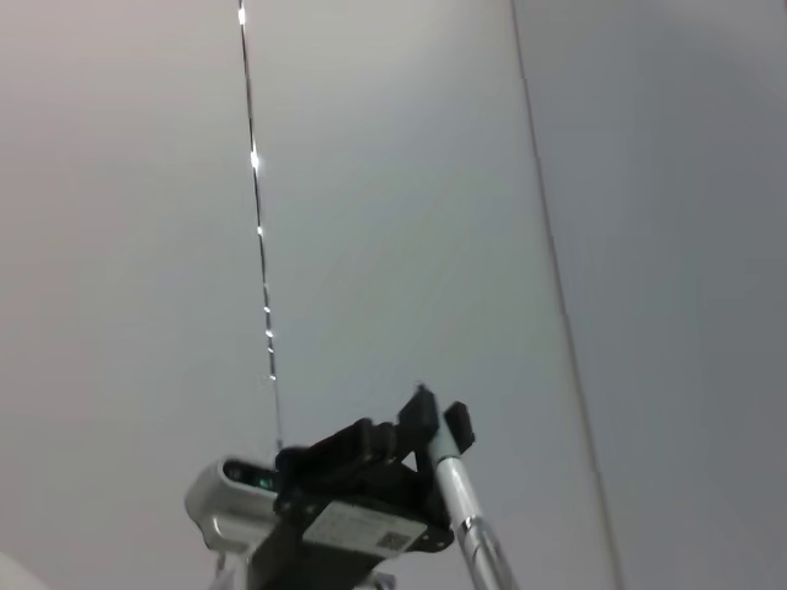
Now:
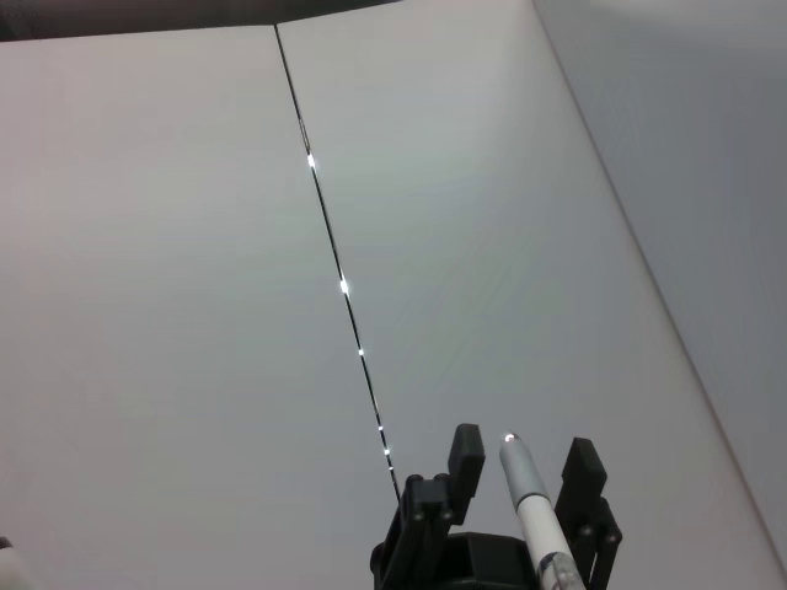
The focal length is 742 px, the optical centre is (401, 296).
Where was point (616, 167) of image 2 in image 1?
[537, 105]
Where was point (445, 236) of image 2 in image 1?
[364, 134]
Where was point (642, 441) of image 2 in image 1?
[503, 362]
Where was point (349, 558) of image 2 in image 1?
[214, 420]
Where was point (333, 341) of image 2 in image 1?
[234, 213]
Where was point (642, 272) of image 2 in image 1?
[538, 209]
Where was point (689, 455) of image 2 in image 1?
[540, 380]
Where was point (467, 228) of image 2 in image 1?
[387, 131]
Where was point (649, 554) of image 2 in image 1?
[487, 460]
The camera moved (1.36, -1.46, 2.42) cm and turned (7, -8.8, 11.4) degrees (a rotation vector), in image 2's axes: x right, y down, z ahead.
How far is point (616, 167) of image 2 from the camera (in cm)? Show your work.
Same point in image 1: (537, 105)
Lens distortion: small
Corrected for the turn = (537, 105) rotated by (-7, 8.8, -11.4) degrees = (621, 159)
Disparity in y = 159 - 167 = -8 px, too small to triangulate
Depth by eye ≈ 94.2 cm
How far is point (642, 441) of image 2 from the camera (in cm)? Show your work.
Same point in image 1: (503, 362)
Lens distortion: small
Corrected for the turn = (503, 362) rotated by (-7, 8.8, -11.4) degrees = (646, 424)
Disparity in y = 424 - 441 = -17 px
Pixels from centre = 424 - 296 = 128 px
Depth = (focal length × move down - pixels from centre × move ahead) / disparity = (742 × (-1.46) - 128 × 2.42) / (-17) = (-1083.32 - 309.76) / (-17) = -1393.08 / (-17) = 81.9 cm
